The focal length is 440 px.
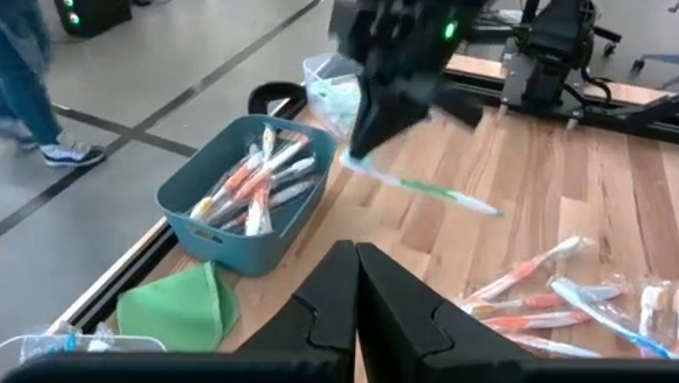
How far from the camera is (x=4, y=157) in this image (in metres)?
1.991

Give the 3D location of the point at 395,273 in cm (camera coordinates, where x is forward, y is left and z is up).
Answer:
(8.7, -1.1, -1.6)

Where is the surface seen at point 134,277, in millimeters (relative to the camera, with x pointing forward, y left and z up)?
(455, 218, -91)

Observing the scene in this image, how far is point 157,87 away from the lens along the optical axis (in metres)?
2.544

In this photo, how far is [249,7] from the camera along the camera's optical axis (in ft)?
11.822

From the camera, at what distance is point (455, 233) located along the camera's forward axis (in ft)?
1.771

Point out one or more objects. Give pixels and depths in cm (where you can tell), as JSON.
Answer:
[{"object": "teal bin", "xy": [188, 211]}, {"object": "table", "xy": [516, 203], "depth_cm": 58.5}, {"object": "green toothbrush", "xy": [429, 190], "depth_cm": 59.8}]

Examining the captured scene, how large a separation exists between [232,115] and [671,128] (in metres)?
1.999

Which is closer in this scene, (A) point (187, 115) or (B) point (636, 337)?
(B) point (636, 337)

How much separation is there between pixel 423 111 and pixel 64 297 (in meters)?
1.499

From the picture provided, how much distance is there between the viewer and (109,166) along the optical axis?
1966 mm

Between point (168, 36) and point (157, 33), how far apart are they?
0.111 m

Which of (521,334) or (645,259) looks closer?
(521,334)

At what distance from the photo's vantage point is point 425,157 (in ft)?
2.147

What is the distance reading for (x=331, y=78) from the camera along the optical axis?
2.345ft

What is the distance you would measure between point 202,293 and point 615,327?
40.8cm

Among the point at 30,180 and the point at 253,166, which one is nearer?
the point at 253,166

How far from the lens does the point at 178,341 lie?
1.328 feet
